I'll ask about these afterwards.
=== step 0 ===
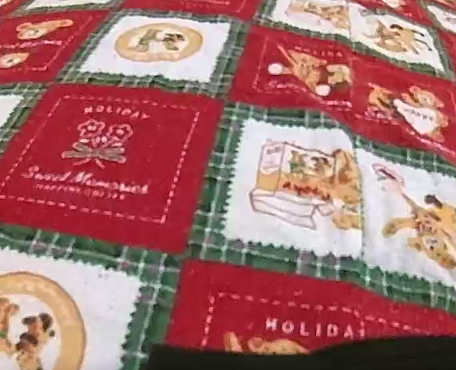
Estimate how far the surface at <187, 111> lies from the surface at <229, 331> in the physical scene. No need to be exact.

11 centimeters

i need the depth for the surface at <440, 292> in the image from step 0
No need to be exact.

14 centimeters

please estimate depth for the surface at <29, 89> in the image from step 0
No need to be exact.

20 centimeters

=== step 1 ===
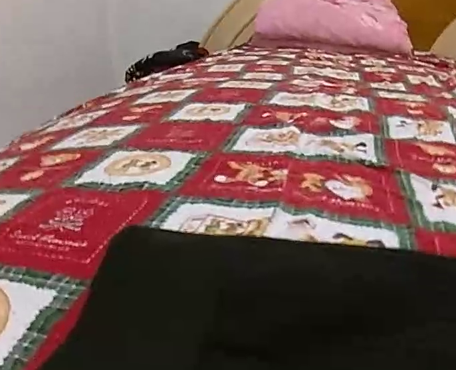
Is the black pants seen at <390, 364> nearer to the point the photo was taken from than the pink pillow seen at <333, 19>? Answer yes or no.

yes

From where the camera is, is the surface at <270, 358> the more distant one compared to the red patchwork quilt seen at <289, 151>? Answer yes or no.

no

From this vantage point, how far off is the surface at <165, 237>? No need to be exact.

16 centimeters

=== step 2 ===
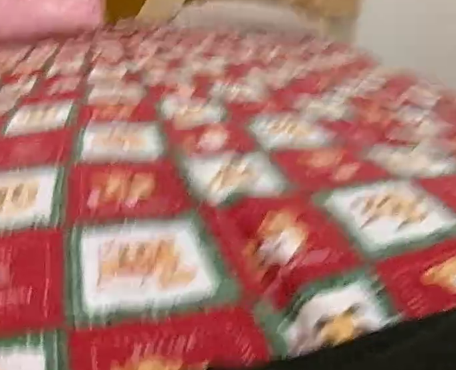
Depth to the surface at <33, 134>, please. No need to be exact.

40 centimeters

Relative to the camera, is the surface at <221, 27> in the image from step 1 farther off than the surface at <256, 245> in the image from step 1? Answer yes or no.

yes

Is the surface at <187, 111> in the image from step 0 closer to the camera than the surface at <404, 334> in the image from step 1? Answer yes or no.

no

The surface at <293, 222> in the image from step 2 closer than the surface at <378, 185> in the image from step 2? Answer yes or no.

yes

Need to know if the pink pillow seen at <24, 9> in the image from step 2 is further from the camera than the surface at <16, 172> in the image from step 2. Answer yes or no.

yes

